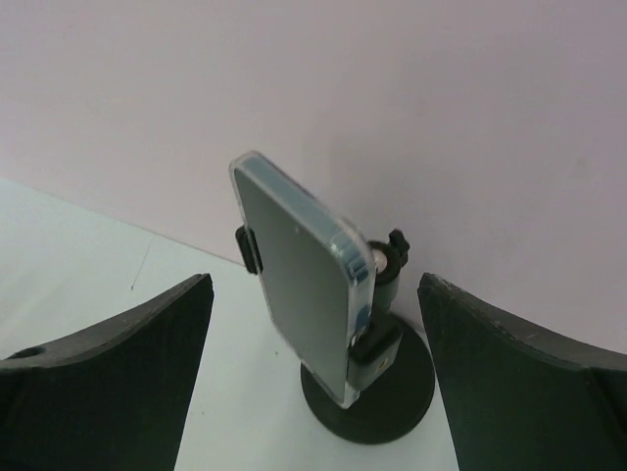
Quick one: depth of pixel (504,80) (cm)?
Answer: Around 18 cm.
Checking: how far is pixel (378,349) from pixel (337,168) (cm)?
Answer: Around 13 cm.
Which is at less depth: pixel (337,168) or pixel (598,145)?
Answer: Pixel (598,145).
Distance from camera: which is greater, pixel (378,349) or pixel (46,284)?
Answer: Pixel (46,284).
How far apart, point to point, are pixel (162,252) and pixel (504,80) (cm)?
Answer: Around 37 cm.
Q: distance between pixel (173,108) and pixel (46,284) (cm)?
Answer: Around 27 cm.
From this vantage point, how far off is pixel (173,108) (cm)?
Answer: Around 28 cm.
